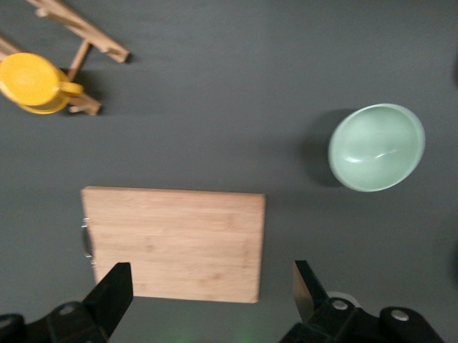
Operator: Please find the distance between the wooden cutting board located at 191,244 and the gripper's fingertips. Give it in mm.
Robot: Distance is 377 mm.
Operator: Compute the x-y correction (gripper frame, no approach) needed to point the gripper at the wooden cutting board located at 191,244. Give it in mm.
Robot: Move the gripper 66 mm left and 103 mm down.
